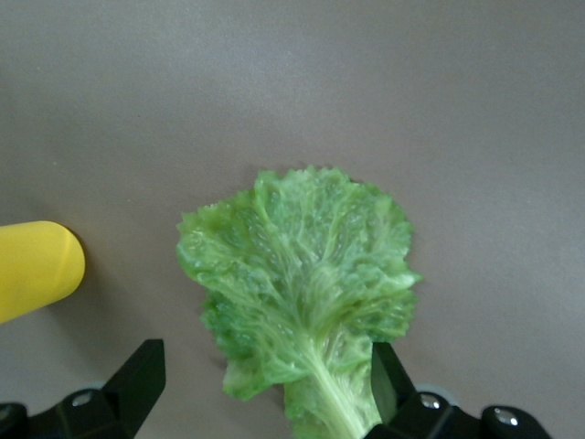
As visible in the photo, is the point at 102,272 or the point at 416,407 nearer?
the point at 416,407

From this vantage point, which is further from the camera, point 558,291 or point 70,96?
point 70,96

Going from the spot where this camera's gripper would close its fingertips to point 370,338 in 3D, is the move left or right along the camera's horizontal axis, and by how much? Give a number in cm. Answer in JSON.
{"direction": "right", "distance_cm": 4.9}

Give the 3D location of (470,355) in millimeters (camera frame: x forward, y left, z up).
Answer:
(178, -89, -68)

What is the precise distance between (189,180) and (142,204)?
0.031m

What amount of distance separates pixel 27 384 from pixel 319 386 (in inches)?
7.46

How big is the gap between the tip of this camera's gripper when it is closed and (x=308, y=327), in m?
0.020

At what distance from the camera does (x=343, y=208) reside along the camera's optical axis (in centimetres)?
17.0

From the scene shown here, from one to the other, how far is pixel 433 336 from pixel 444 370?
0.019m

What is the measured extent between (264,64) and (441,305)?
150 mm

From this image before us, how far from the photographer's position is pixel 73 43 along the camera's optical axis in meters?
0.191

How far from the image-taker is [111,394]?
112mm

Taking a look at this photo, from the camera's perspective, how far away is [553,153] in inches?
6.39

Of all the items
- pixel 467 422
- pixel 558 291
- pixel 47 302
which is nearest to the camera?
pixel 467 422

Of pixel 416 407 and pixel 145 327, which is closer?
pixel 416 407

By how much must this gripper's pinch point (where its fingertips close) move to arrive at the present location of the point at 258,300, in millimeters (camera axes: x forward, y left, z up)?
(5, 7, 22)

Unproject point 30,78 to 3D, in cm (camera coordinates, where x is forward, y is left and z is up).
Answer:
(19.8, 14.9, 8.1)

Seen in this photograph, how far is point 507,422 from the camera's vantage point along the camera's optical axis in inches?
3.64

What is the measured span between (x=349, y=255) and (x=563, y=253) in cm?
10.2

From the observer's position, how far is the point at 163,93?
18.7 cm

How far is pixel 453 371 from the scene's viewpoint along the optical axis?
18.0 cm

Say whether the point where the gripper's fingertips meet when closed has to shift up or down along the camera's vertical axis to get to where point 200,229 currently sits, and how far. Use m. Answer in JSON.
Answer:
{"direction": "up", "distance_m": 0.056}

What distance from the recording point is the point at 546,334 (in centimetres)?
17.1

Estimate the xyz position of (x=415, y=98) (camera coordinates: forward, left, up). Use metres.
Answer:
(0.169, -0.058, 0.059)

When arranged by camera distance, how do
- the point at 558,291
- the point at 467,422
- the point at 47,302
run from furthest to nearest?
the point at 47,302 > the point at 558,291 > the point at 467,422

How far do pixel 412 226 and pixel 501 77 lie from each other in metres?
0.080

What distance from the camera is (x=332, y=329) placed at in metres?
0.172
